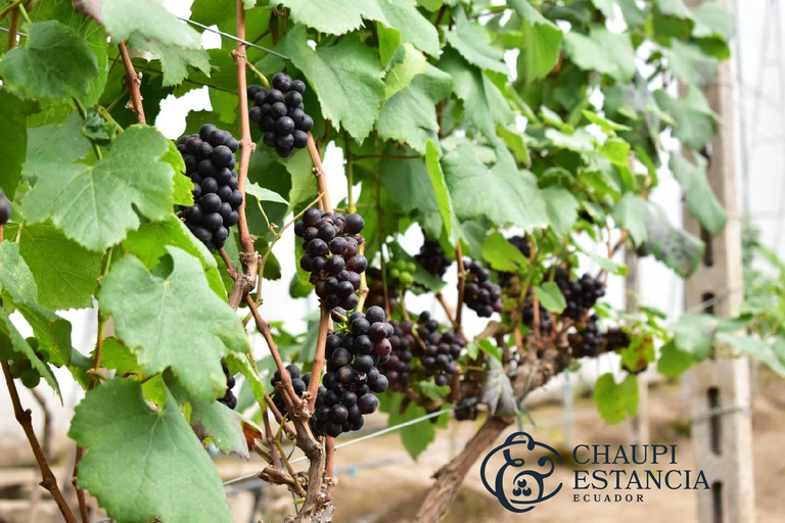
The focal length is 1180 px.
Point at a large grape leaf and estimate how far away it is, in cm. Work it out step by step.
Location: (103, 189)
Edge pixels: (25, 215), (171, 168)
Apparent span = √((171 − 25)² + (215 − 168)²) = 153 px
Physical span ≈ 11.8 cm
Distance from the camera = focal length × physical span / apparent span = 1180 × 11.8 / 153 = 91.0 cm
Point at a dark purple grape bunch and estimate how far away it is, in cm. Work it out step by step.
Location: (353, 373)
Edge pixels: (330, 436), (377, 306)
Apparent span = √((377 − 330)² + (436 − 306)²) = 138 px
Physical span ≈ 12.7 cm
Distance from the camera = focal length × physical span / apparent span = 1180 × 12.7 / 138 = 108.6 cm
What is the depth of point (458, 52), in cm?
149.1
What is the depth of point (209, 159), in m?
1.035
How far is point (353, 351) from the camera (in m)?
1.092
